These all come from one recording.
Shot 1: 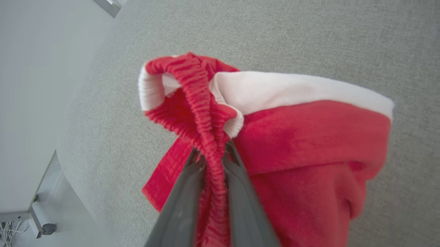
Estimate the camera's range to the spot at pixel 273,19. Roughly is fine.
~190 mm

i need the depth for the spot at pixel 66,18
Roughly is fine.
~603 mm

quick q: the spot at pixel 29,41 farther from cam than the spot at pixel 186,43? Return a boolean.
True

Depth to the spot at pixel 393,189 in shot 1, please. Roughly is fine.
~113 mm

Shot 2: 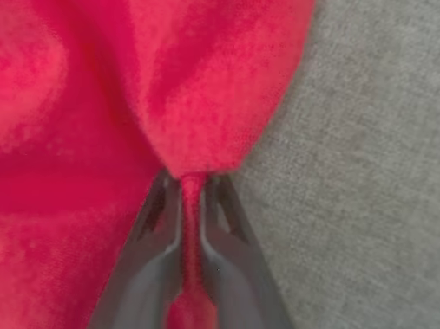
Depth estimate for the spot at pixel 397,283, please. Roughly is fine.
~104 mm

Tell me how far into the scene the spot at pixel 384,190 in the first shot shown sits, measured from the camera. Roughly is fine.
~115 mm

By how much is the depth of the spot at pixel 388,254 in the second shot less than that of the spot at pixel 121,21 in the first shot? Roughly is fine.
276 mm

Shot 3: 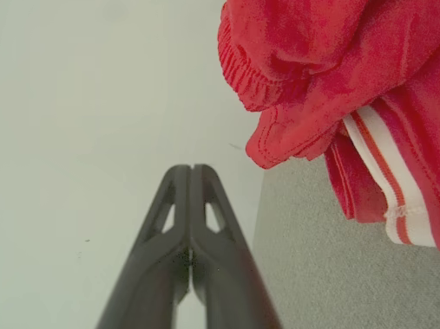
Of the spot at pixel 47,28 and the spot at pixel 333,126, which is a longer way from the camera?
The spot at pixel 47,28

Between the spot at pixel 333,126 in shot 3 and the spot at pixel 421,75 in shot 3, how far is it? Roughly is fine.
~43 mm

